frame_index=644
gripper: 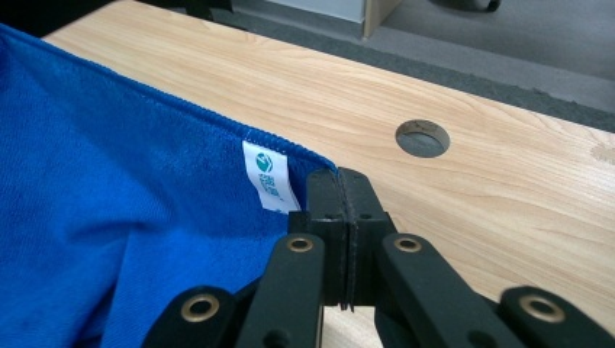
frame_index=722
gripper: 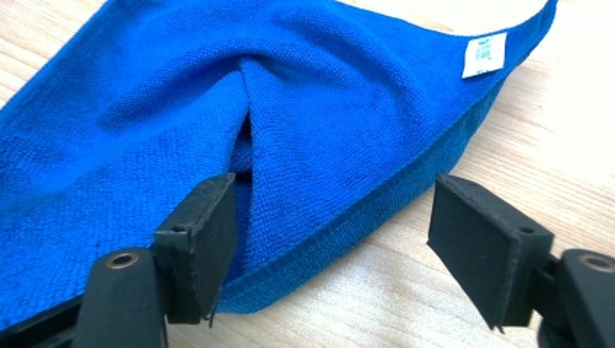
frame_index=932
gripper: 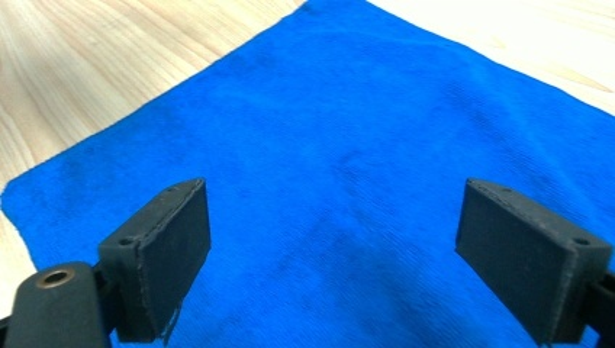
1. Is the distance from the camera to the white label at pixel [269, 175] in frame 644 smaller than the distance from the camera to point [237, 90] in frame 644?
Yes
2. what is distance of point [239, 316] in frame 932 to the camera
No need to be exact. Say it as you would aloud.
Five inches
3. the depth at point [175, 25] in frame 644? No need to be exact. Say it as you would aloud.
Eighteen inches
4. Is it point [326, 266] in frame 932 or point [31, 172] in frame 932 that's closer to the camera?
Point [326, 266] in frame 932
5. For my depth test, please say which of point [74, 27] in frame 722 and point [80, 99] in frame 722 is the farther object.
Point [74, 27] in frame 722
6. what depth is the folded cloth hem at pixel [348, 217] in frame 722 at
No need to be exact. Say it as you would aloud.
Four inches
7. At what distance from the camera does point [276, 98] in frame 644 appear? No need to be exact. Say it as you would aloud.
Fourteen inches
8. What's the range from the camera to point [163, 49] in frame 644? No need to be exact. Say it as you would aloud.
Seventeen inches
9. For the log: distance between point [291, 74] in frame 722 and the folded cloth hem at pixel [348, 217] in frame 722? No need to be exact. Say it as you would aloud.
Four inches
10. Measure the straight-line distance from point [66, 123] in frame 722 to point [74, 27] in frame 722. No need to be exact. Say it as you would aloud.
Four inches
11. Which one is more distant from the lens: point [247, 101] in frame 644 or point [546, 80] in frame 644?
Point [546, 80] in frame 644
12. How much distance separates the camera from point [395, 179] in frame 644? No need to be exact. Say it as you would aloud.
Eleven inches
